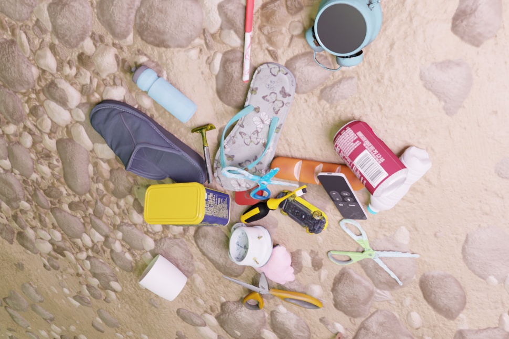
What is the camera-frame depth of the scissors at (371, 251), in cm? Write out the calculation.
Edge pixels: (343, 219), (415, 257)
True size parallel to the image plane: about 14.9 cm
Size in the image = sqrt((415 - 343)^2 + (257 - 219)^2) = 81 px
Focal length: about 480 px
Distance = focal length * true size / size in the image = 480 * 14.9 / 81 = 88.3 cm
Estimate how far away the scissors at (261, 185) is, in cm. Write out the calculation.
Edge pixels: (221, 170), (297, 185)
True size parallel to the image plane: about 13.4 cm
Size in the image = sqrt((297 - 221)^2 + (185 - 170)^2) = 77 px
Distance = focal length * true size / size in the image = 480 * 13.4 / 77 = 83.5 cm
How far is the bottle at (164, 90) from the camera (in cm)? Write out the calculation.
Edge pixels: (133, 70), (192, 116)
True size parallel to the image plane: about 13.2 cm
Size in the image = sqrt((192 - 133)^2 + (116 - 70)^2) = 75 px
Distance = focal length * true size / size in the image = 480 * 13.2 / 75 = 84.5 cm
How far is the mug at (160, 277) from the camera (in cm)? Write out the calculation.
Edge pixels: (146, 267), (180, 291)
True size parallel to the image plane: about 10.1 cm
Size in the image = sqrt((180 - 146)^2 + (291 - 267)^2) = 42 px
Distance = focal length * true size / size in the image = 480 * 10.1 / 42 = 115.4 cm
